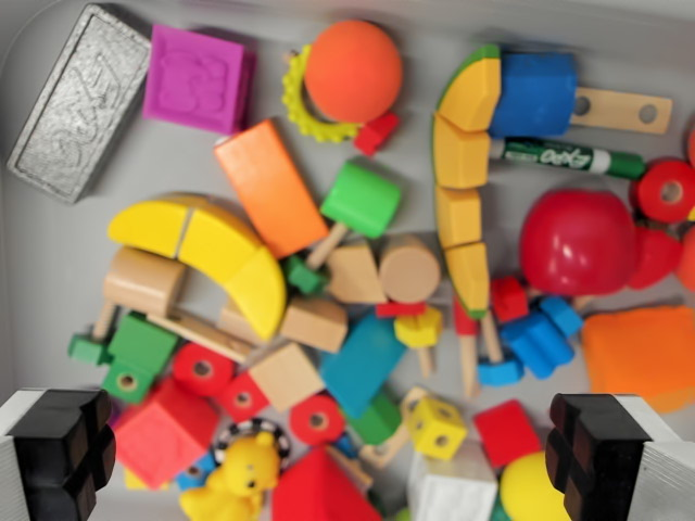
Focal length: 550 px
the spot at (275, 197) camera range (m): 0.390
depth at the yellow die seen at (438, 427) (m): 0.429
straight-line distance the spot at (118, 491) to the spot at (54, 139) (m): 0.301
